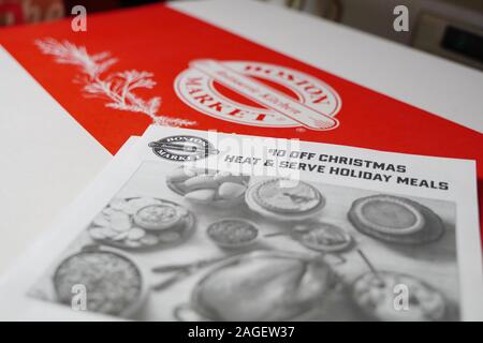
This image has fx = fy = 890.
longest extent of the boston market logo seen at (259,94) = 3.4 inches
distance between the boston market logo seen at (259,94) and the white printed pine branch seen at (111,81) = 3.1 inches
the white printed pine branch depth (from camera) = 18.3 inches
